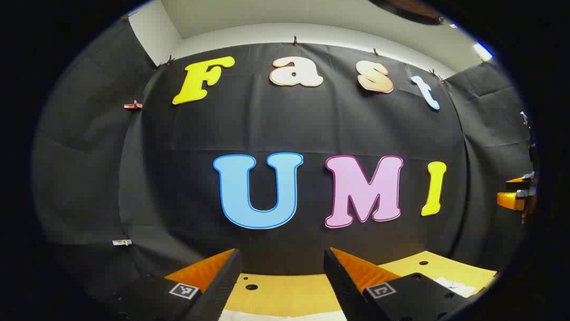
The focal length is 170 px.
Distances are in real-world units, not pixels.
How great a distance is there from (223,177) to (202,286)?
0.526 metres

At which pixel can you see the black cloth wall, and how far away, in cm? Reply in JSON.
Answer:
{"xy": [288, 129], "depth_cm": 59.4}

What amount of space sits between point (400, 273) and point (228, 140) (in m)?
1.064

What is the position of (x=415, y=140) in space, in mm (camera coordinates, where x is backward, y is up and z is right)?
(-623, 121, 615)

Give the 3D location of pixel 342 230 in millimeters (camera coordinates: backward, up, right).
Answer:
(-589, -309, 230)

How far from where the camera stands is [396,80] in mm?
667

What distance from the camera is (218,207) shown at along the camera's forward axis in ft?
1.903

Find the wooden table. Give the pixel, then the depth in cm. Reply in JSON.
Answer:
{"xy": [288, 293], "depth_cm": 50.9}

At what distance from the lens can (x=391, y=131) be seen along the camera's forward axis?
0.619 meters

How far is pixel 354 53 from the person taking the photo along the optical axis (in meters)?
0.682

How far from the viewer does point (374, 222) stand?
0.588 meters

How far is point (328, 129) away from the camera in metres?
0.603

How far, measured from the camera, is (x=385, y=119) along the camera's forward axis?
62.5 cm

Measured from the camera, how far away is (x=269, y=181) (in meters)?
0.568

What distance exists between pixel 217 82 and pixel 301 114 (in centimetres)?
39.0

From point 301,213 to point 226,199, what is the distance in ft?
0.892
